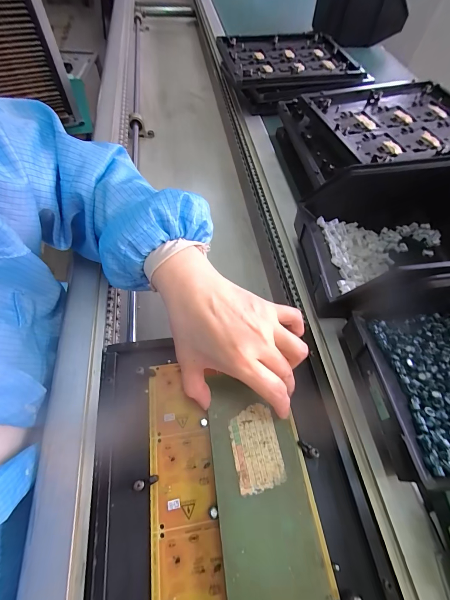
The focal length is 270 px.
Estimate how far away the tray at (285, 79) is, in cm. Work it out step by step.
Edges: (227, 76), (365, 70)
True size ≈ 30.7 cm
Size in pixels = sqrt((365 - 227)^2 + (76 - 70)^2) = 138 px
Distance = focal length * true size / size in pixels = 270 * 30.7 / 138 = 60.1 cm
